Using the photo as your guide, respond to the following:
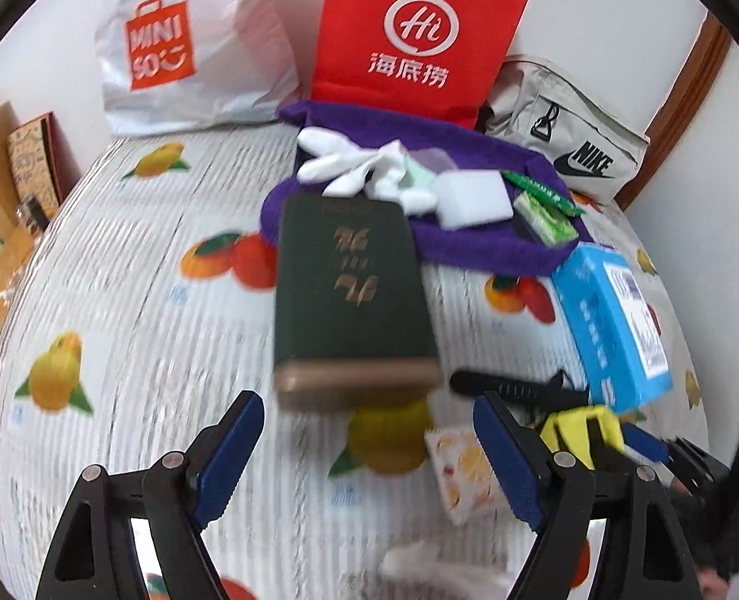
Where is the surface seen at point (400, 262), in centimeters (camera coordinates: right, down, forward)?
(1.6, -2.0, 16.8)

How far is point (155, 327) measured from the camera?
17.7 centimetres

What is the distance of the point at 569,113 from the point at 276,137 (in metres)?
0.41

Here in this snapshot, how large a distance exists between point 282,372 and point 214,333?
88mm

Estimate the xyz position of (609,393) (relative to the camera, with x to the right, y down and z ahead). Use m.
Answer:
(0.206, 0.078, 0.204)

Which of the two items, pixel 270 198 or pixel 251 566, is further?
pixel 270 198

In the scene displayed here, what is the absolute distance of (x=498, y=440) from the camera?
0.285ft

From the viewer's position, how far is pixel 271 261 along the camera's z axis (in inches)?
8.84

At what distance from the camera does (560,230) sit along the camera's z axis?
0.995 ft

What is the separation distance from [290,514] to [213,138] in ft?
1.21

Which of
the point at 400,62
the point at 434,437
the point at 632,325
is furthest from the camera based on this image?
the point at 400,62

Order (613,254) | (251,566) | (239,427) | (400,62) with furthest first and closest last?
(400,62) → (613,254) → (251,566) → (239,427)

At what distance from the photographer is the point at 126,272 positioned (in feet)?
0.63

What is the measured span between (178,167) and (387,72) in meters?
0.26

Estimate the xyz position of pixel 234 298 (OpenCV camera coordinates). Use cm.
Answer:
(-9.3, -0.2, 20.3)

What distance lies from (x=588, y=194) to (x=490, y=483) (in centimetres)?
50.8

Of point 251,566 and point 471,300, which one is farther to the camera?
point 471,300

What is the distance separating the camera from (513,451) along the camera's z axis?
7.6 cm

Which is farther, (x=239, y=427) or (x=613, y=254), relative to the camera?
(x=613, y=254)

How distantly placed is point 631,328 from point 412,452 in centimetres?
21.3

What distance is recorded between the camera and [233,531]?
126mm

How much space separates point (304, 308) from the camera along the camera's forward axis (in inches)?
5.62

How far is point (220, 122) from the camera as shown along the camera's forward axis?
293 millimetres
